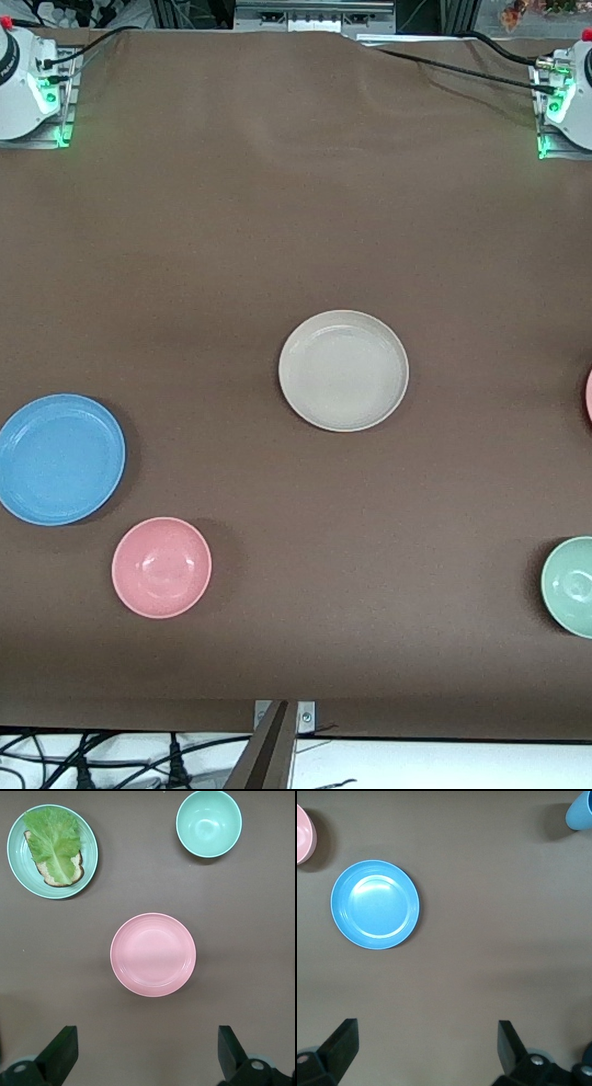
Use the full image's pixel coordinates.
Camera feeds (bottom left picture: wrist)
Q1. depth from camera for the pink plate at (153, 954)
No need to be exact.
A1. 57 centimeters.

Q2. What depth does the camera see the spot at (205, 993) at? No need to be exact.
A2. 58 centimeters.

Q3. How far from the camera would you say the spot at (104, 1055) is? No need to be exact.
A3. 62 centimeters.

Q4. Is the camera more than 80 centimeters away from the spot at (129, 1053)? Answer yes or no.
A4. No.

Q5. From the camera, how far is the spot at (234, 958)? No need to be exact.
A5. 56 centimeters.

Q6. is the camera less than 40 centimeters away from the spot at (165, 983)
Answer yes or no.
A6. No.

